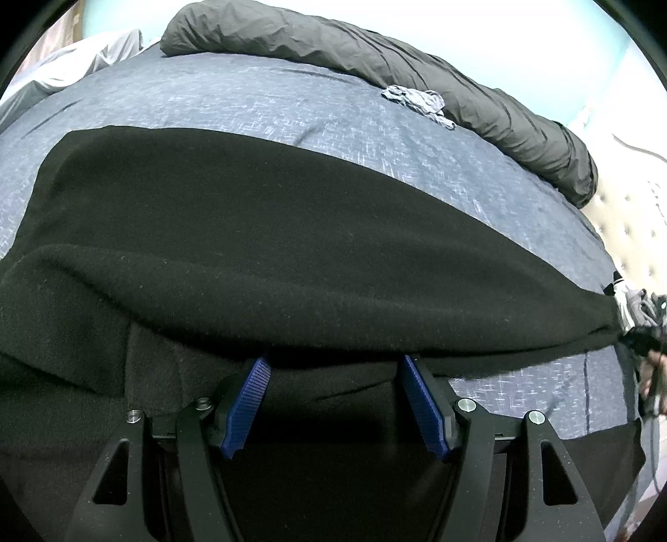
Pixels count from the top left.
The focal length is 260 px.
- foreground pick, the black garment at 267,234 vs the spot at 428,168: the black garment at 267,234
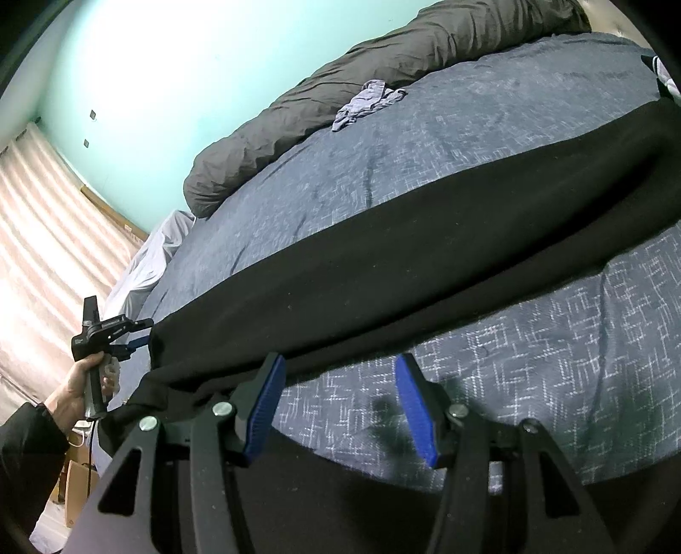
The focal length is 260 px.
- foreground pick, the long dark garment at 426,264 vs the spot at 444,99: the long dark garment at 426,264
